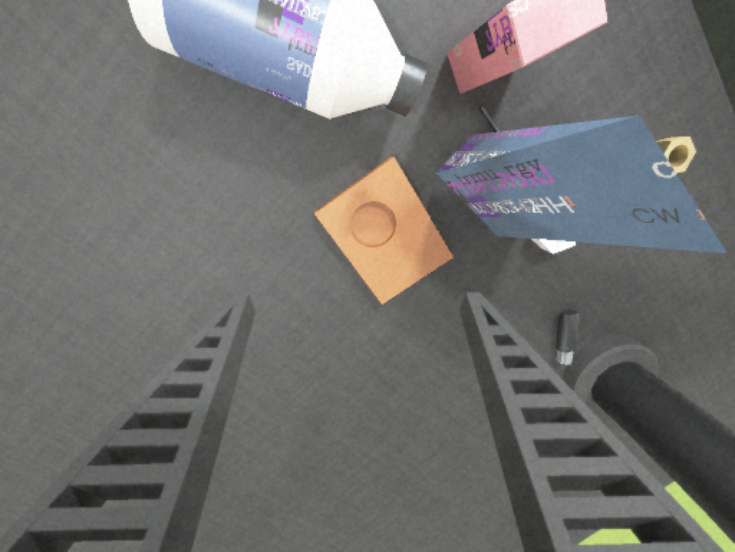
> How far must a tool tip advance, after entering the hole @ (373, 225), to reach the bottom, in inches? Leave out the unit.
0.2
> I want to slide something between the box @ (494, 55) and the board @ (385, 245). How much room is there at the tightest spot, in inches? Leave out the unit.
2.5
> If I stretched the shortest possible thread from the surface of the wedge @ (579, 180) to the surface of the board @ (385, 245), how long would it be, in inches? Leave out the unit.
0.9
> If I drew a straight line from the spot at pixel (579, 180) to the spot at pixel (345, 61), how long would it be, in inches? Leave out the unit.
5.0
